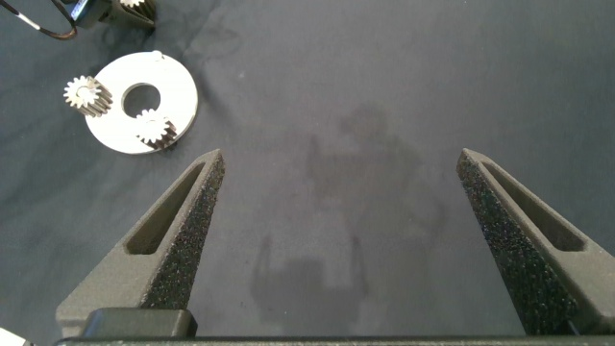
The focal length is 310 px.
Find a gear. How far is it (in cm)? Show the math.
Pixel: (88, 95)
Endpoints: (79, 110), (97, 82)
Apparent size = sqrt((97 - 79)^2 + (110 - 82)^2) = 33 px
Real size ≈ 3.9 cm
Depth = focal length * real size / apparent size = 310 * 3.9 / 33 = 36.6 cm
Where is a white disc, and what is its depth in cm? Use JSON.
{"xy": [141, 68], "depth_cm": 39.6}
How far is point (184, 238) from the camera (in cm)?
8.7
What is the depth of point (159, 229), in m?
0.089
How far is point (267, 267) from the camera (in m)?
0.356
